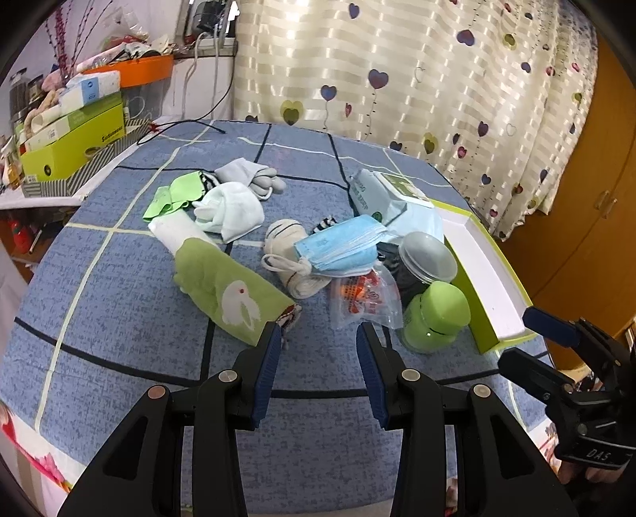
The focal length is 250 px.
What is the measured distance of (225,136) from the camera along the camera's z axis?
46.2cm

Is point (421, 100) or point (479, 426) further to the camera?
point (421, 100)

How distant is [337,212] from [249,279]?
0.664 feet

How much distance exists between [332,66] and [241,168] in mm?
465

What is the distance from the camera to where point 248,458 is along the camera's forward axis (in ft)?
0.416

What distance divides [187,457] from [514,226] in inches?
50.80

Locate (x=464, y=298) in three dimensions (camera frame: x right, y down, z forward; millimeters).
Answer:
(144, 30, 206)

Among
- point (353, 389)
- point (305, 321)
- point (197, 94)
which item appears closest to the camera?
point (353, 389)

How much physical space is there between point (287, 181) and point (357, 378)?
0.301 meters

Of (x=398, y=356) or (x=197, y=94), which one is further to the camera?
(x=197, y=94)

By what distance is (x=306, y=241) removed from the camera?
196 mm

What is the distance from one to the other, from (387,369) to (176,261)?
17.8 centimetres

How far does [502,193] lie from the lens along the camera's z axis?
798 mm

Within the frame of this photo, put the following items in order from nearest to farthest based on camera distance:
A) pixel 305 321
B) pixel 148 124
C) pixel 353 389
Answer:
pixel 353 389 → pixel 305 321 → pixel 148 124

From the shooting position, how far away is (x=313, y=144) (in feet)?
1.716

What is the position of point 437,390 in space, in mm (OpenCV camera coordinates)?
(41, 42, 67)

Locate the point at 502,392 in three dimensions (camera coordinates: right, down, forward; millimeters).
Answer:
(223, 151, 200)

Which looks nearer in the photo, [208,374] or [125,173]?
[208,374]

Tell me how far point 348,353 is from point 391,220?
16.9 cm

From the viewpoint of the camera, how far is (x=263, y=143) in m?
0.469

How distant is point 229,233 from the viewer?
244 millimetres

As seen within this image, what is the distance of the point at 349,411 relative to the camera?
169mm

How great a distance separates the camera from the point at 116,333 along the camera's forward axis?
0.158 meters
